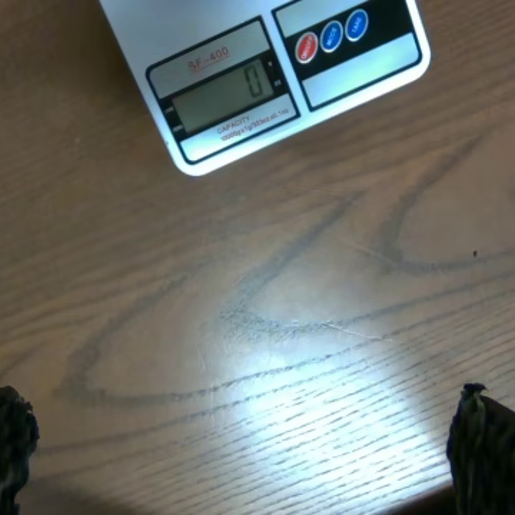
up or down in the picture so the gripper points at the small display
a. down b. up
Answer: b.
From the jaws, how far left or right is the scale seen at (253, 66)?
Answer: right by 0.4 cm
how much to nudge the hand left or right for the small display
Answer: left by 0.4 cm
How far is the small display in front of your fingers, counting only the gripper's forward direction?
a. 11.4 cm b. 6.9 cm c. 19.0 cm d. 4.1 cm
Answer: c.
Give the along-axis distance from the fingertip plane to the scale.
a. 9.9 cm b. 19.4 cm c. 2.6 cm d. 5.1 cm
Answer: b.
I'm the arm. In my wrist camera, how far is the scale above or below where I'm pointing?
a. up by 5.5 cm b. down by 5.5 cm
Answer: a.
